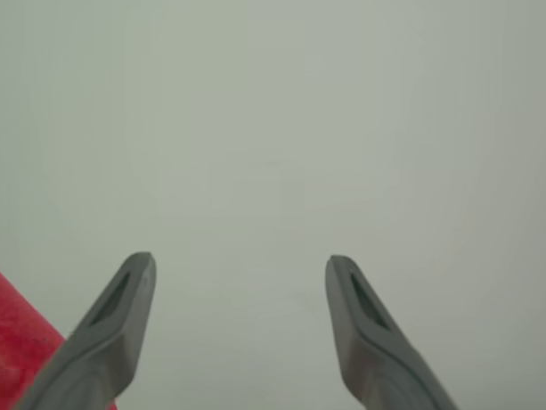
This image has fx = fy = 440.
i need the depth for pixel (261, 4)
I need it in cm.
Roughly 52.5 cm.
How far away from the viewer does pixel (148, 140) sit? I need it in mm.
Roughly 540 mm.
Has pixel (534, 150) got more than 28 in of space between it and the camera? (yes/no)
No.
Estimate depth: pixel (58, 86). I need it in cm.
Roughly 52.8 cm.
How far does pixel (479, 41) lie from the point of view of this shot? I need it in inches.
Roughly 21.1 in.
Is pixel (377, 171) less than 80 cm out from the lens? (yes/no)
Yes.
